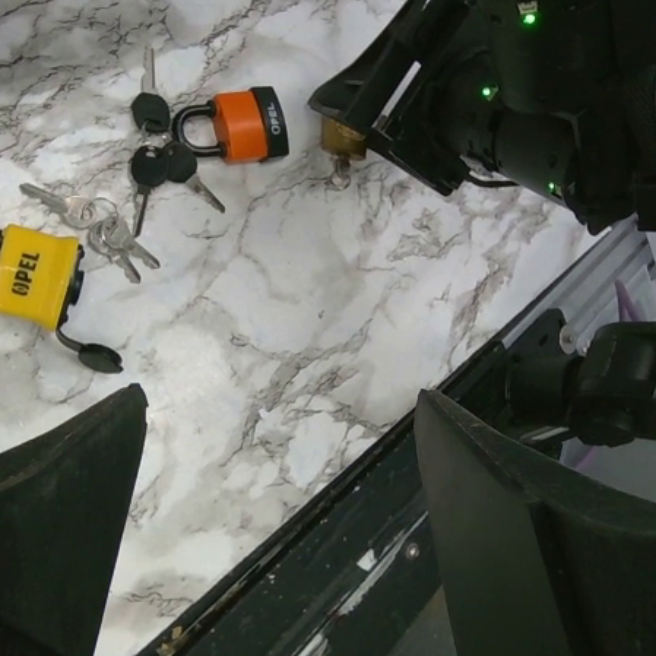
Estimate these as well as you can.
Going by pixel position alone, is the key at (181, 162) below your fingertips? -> no
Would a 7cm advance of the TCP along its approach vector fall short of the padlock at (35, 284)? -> yes
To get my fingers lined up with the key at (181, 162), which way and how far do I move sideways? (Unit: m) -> 0.07m to the left
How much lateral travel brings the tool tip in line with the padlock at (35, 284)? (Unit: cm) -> 13cm to the left
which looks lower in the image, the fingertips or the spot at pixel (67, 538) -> the spot at pixel (67, 538)
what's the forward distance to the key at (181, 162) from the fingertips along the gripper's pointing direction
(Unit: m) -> 0.22m
